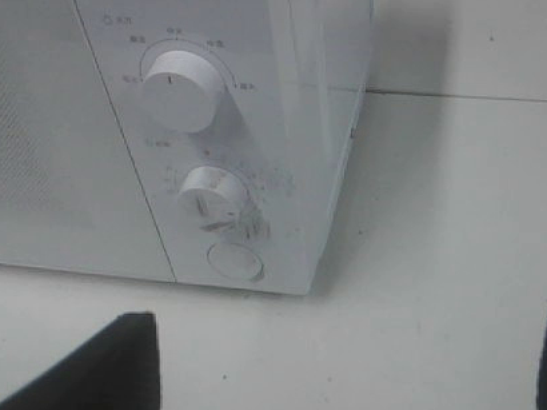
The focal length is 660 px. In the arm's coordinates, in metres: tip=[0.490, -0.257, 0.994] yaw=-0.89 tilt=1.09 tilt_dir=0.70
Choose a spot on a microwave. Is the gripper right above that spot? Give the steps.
Microwave: at (255, 50)
Where the gripper would land: below the image
Gap right in the image ≈ -0.041 m
Gap up in the image ≈ 0.197 m
Image right, in the arm's axes = (cos(yaw), sin(yaw)) = (cos(-0.89), sin(-0.89)) = (0.629, -0.777)
Image up, in the arm's axes = (-sin(yaw), cos(yaw)) = (0.777, 0.629)
Move = gap right × image right + gap up × image up = -0.041 × (0.629, -0.777) + 0.197 × (0.777, 0.629) = (0.127, 0.156) m
Target = tip + move = (0.490, -0.257) + (0.127, 0.156) = (0.617, -0.101) m
Length of the move = √(0.127² + 0.156²) = 0.201 m
Lined up (within 0.02 m)? 0.201 ≥ 0.02, so no
